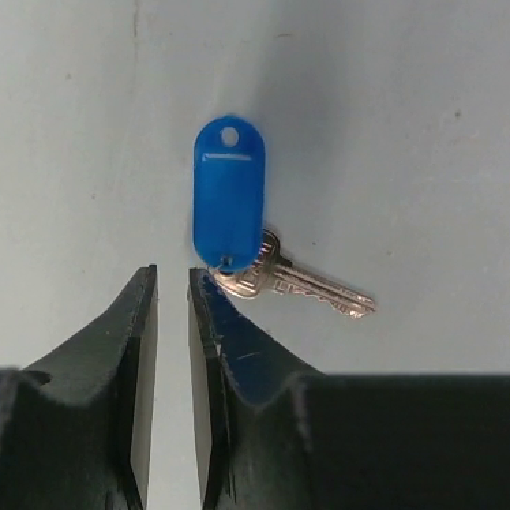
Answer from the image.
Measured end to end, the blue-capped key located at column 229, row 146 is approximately 1.9 in.
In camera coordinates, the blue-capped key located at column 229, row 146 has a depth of 6.5 in.
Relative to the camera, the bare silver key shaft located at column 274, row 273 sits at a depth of 6.9 in.
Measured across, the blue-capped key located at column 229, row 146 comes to 0.9 in.
